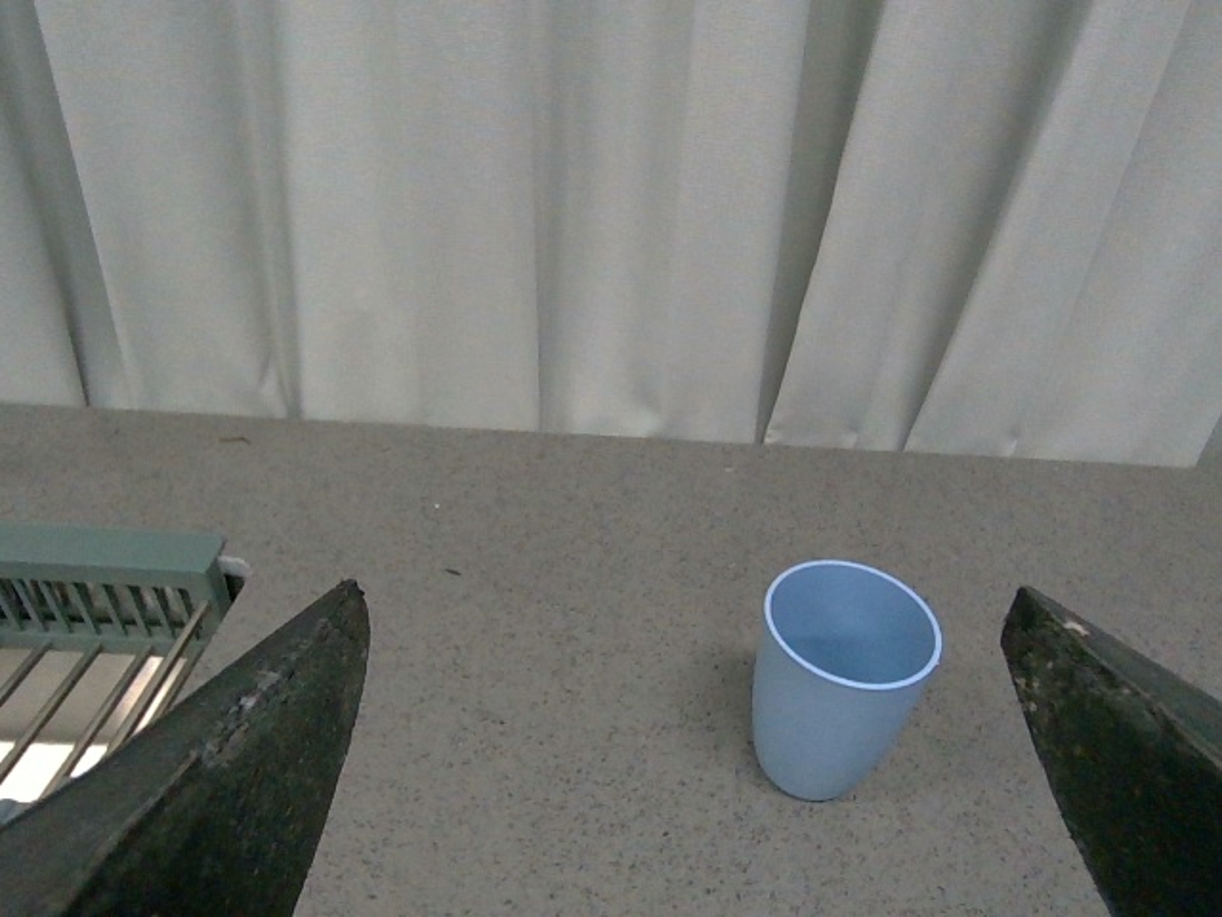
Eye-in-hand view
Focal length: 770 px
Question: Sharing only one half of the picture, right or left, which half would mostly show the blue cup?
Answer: right

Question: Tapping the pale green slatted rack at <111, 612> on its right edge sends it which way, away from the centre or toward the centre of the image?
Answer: away from the centre

